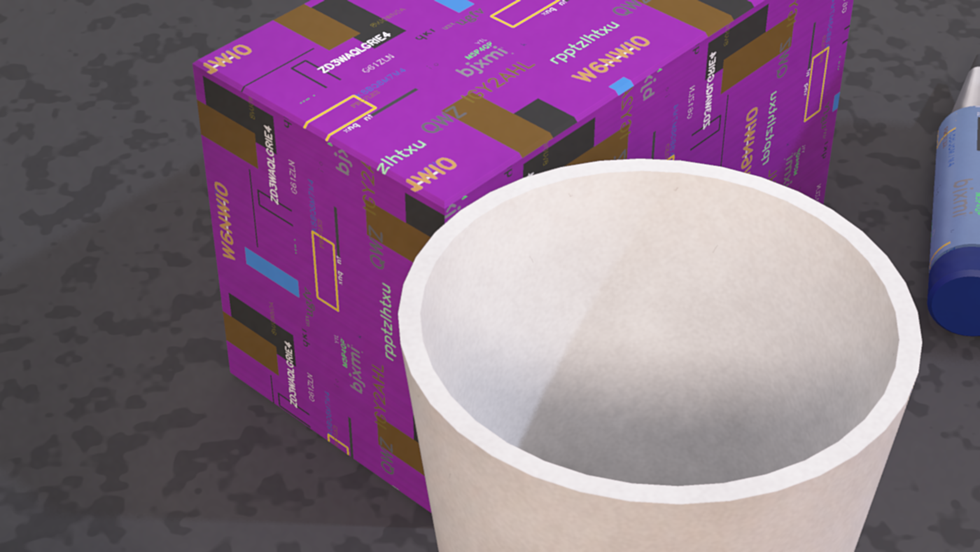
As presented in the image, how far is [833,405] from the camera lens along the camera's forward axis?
27.7 cm

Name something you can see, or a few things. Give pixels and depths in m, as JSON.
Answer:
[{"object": "box", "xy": [449, 127], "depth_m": 0.327}]

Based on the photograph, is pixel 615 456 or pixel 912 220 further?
pixel 912 220

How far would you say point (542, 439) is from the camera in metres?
0.30

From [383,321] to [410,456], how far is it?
0.105ft

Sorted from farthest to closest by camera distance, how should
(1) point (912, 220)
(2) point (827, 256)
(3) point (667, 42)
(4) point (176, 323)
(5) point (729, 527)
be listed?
(1) point (912, 220) → (4) point (176, 323) → (3) point (667, 42) → (2) point (827, 256) → (5) point (729, 527)

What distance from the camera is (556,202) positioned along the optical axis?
0.28 meters

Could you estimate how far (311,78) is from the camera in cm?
33.9

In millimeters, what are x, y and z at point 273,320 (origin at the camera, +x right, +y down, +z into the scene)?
(-44, 9, 370)

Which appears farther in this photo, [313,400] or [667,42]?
[313,400]

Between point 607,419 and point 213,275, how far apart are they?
0.474ft

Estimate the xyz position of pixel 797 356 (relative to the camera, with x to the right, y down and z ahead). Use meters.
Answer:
(0.047, 0.012, 0.283)

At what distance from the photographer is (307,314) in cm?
35.9

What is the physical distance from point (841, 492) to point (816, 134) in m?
0.18

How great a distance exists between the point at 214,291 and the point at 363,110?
0.329 ft

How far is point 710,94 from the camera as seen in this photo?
0.36m

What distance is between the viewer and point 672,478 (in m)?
0.31

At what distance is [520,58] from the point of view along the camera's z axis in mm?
344
